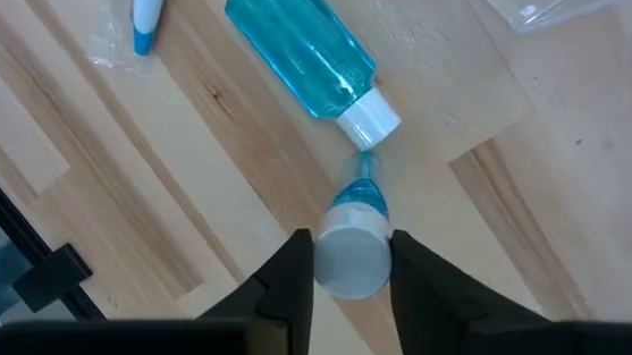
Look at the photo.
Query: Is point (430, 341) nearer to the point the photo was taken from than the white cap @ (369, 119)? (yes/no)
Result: yes
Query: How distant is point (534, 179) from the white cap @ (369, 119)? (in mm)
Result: around 82 millimetres
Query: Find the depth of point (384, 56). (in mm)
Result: around 167 millimetres
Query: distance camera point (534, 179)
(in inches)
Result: around 6.6 inches
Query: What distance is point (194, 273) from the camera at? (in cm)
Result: around 21.5 centimetres
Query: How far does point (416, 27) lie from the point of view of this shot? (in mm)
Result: around 162 millimetres
